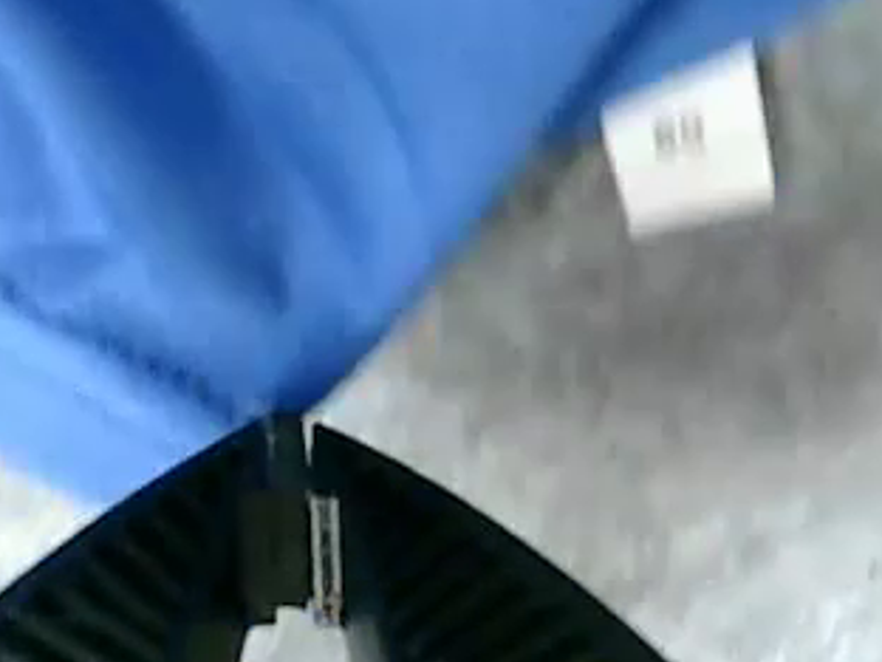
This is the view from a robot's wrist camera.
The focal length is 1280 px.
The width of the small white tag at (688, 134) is 17 millimetres.
